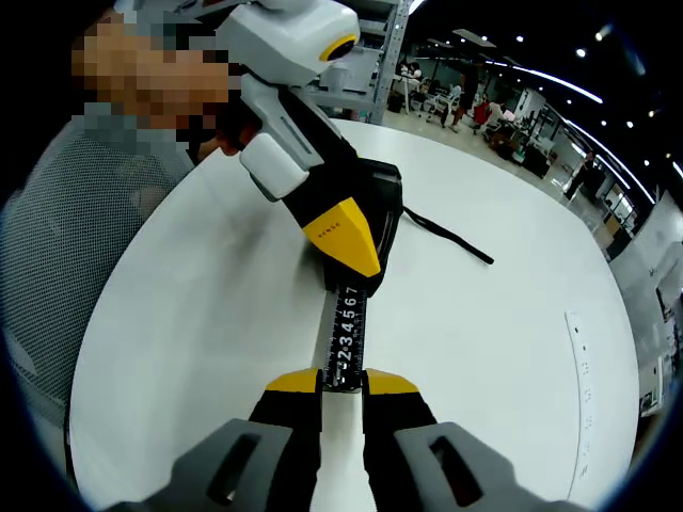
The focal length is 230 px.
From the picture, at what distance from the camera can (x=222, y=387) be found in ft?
0.391

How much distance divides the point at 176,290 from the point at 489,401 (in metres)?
0.283

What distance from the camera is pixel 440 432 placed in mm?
51

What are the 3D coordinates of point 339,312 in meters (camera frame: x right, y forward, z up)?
(-0.005, 0.144, -0.032)

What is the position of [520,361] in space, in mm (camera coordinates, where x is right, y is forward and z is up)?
(171, 159, -97)

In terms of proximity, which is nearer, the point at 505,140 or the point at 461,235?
the point at 461,235

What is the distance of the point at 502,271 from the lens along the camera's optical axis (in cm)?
22.9

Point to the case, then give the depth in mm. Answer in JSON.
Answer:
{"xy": [368, 213], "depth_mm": 137}

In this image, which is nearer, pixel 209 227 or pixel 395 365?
pixel 395 365

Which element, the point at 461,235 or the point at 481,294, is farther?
the point at 461,235

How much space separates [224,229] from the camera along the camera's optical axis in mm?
203

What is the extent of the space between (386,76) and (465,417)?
39.73 inches

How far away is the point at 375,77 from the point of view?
887mm

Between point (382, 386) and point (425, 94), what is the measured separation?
433.8 cm

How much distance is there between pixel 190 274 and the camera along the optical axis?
0.546ft

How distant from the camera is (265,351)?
142 mm

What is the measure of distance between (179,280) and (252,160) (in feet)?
0.458

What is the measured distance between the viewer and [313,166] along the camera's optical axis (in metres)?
0.104
